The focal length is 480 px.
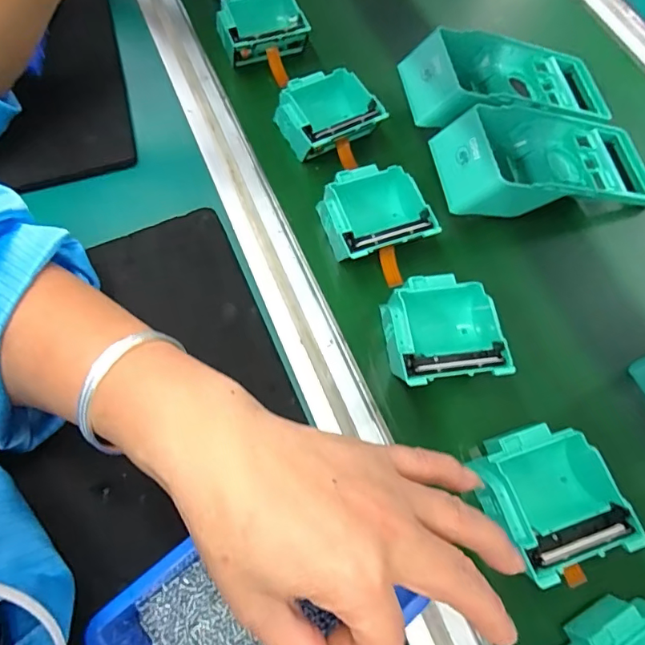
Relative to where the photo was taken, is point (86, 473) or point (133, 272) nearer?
point (86, 473)

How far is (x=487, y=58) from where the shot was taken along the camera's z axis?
44.3 centimetres

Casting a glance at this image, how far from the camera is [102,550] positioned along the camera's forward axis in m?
0.28

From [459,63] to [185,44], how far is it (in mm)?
271

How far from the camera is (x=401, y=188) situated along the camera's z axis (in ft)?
1.26

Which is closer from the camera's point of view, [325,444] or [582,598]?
[325,444]

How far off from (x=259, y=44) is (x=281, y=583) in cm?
43.2

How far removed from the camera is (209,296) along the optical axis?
0.36 metres

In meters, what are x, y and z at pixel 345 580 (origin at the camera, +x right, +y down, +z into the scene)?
(0.009, 0.099, 0.189)

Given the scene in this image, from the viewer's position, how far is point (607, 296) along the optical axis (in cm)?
39.2

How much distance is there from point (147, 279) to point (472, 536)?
0.28 m

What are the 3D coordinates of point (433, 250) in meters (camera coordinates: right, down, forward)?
(0.088, -0.058, 0.385)

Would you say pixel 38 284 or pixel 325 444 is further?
pixel 38 284

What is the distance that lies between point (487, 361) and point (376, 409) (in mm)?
83

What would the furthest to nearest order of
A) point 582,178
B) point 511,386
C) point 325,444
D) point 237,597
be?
point 582,178
point 511,386
point 325,444
point 237,597

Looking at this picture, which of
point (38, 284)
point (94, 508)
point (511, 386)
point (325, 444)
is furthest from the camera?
point (511, 386)

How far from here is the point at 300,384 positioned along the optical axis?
333 mm

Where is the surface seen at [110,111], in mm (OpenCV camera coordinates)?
(-183, -182, 411)

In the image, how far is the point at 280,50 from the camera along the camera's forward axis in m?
0.46

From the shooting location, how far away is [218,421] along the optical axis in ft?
0.71

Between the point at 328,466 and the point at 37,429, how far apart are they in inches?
7.78

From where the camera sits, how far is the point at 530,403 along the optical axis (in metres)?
0.35

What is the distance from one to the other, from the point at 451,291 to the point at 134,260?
23.7cm
